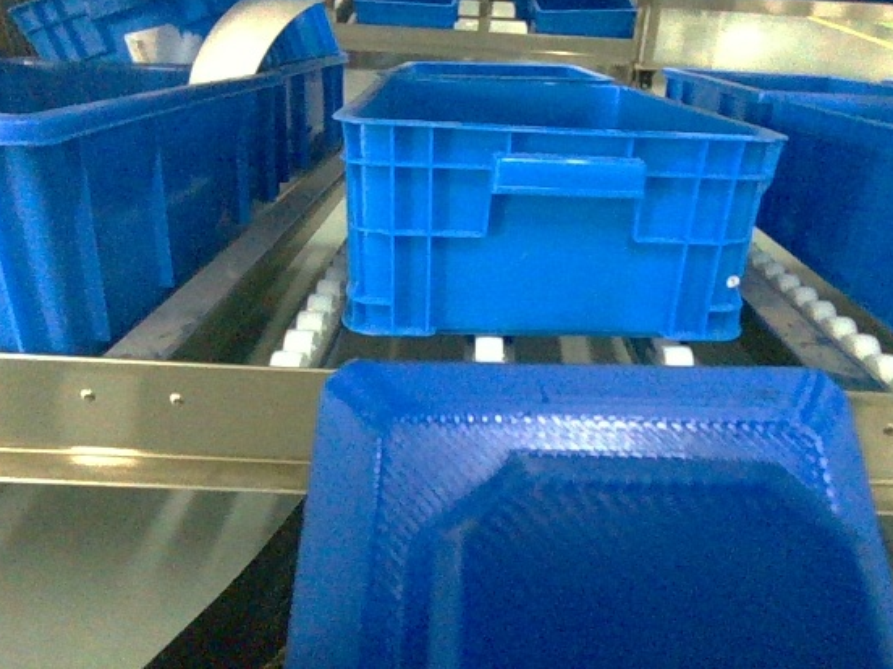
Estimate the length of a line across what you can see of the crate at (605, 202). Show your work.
Actual size ≈ 29.3 cm
Edge pixels: (347, 198), (759, 205)
Size in pixels = √((759 - 347)² + (205 - 198)²) = 412 px
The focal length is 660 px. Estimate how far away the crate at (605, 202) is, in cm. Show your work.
Distance from the camera = focal length · actual size / size in pixels = 660 · 29.3 / 412 = 46.9 cm
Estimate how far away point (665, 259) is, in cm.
47.9
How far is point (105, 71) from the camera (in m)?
0.77
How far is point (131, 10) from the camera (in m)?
0.80
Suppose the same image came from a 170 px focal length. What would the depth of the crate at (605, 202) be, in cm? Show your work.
Distance from the camera = focal length · actual size / size in pixels = 170 · 29.3 / 412 = 12.1 cm
